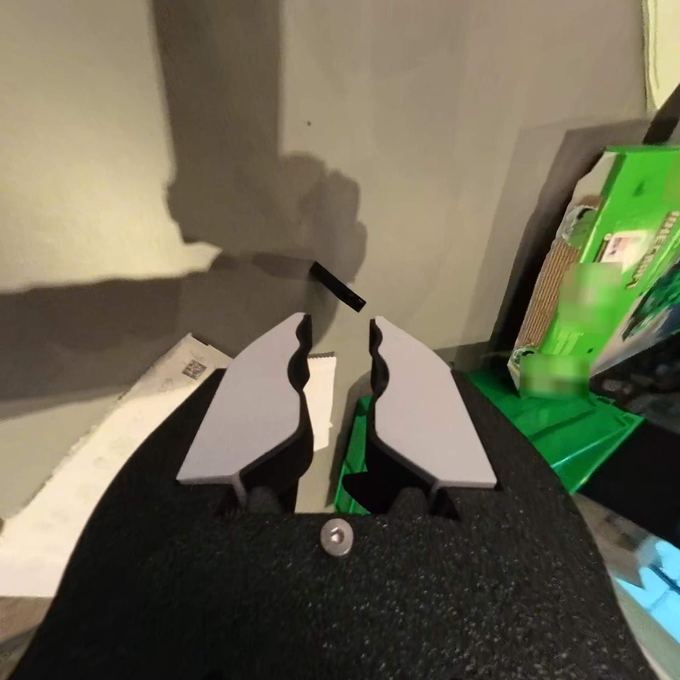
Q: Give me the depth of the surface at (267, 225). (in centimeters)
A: About 16.5 cm.
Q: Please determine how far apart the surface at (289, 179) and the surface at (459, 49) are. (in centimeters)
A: About 12.1 cm.
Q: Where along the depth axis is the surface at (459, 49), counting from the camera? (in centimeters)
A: About 16.0 cm.
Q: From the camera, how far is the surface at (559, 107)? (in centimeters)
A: About 20.9 cm.
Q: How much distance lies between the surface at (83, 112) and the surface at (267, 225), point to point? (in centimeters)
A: About 8.3 cm.
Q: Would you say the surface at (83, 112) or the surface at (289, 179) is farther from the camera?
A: The surface at (289, 179).
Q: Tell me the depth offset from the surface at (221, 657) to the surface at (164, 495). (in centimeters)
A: About 2.1 cm.
